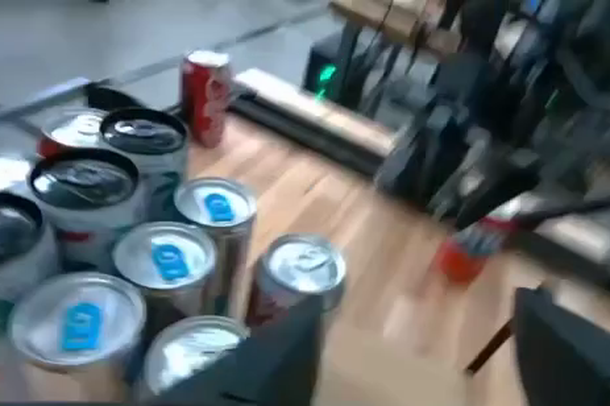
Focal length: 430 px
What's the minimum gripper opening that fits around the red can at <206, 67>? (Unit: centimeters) Roughly 6.3 centimeters
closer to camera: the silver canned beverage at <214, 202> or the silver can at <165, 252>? The silver can
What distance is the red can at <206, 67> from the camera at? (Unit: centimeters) Roughly 55.1 centimeters
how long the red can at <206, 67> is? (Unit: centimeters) Roughly 12.9 centimeters
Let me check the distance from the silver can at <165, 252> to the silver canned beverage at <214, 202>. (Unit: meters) Roughly 0.056 meters
